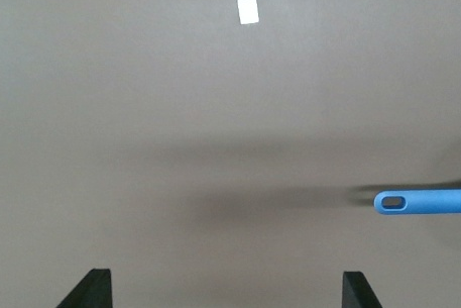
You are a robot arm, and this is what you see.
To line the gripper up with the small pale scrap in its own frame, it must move 7.3 inches up.
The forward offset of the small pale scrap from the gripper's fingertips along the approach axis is 14.5 inches.
